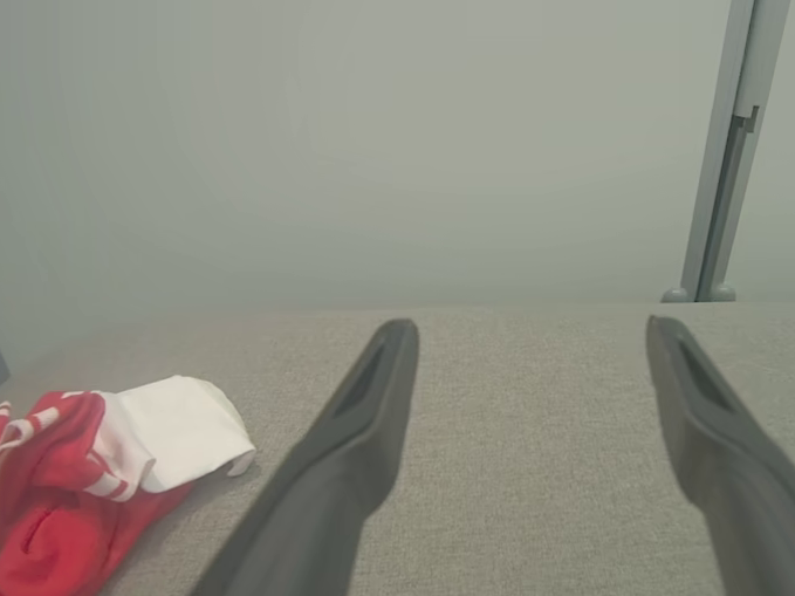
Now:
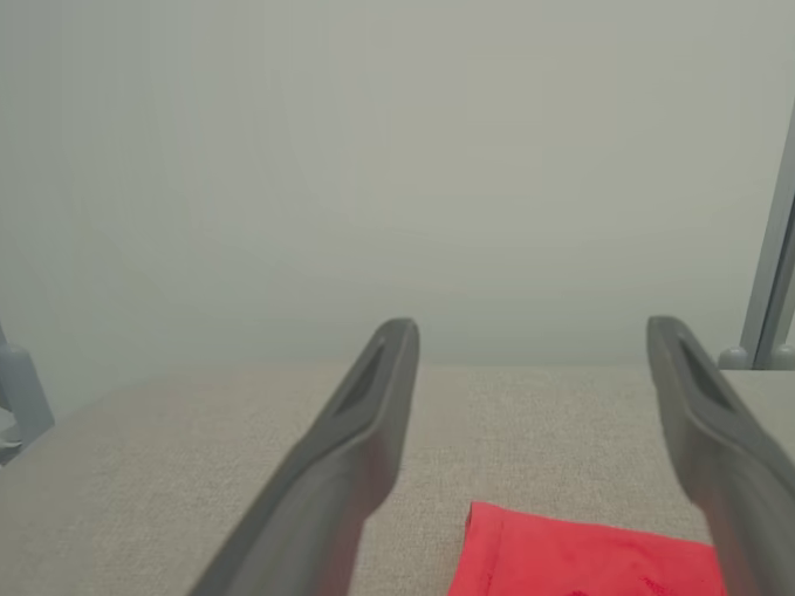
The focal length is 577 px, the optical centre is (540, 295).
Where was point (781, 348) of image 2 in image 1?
[720, 286]
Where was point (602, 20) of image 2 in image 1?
out of view
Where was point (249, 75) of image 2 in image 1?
[186, 31]
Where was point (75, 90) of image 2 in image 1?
[10, 51]
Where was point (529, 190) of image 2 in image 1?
[471, 140]
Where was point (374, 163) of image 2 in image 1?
[316, 117]
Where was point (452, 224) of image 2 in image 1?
[398, 175]
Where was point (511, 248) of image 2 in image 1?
[456, 198]
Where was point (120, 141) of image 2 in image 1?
[59, 101]
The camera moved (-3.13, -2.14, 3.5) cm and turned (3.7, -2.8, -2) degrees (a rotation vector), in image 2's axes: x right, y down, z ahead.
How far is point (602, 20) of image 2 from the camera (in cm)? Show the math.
In image 1: out of view, so can't triangulate
Depth ≈ 61.9 cm
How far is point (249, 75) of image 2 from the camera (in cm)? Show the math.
In image 1: (186, 31)
Lens distortion: too large to triangulate
Depth ≈ 60.8 cm
